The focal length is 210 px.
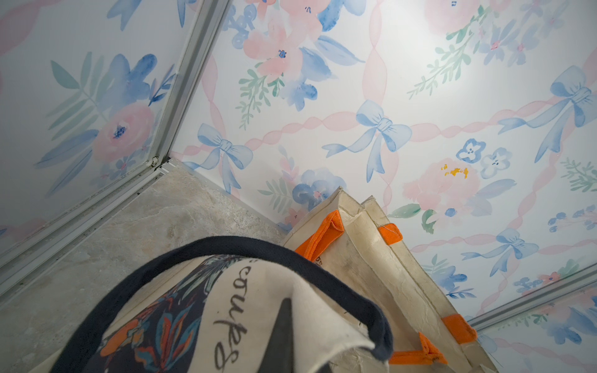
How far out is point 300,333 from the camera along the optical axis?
0.071 meters

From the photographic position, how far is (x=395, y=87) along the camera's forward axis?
0.449 metres

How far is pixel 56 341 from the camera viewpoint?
0.753ft

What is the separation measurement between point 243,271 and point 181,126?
0.495m

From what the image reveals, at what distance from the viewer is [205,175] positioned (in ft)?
1.856

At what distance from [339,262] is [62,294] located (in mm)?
352

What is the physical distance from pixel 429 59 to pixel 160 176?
0.629m

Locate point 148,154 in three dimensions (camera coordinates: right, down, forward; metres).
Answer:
(-0.351, -0.081, 0.502)

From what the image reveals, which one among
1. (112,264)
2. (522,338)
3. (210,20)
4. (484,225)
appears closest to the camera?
(112,264)

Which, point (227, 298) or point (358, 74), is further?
point (358, 74)

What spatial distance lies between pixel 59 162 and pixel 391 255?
0.543 m

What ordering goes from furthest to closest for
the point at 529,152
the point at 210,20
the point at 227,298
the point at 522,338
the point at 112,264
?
1. the point at 522,338
2. the point at 529,152
3. the point at 210,20
4. the point at 112,264
5. the point at 227,298

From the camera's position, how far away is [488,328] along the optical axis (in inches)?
30.20

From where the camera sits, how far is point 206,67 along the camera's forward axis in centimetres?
44.4

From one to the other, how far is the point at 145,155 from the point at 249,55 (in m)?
0.324

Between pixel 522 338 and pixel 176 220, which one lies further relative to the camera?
pixel 522 338

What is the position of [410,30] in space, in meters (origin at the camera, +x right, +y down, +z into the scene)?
(0.224, -0.288, 0.401)

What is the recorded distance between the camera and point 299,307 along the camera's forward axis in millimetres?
83

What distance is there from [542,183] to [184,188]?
89.2cm

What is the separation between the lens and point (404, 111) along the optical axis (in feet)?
1.548

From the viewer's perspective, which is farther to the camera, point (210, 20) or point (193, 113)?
point (193, 113)

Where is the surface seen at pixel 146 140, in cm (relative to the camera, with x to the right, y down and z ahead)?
(-32.6, -10.4, 46.0)

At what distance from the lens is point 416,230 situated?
62.5 centimetres
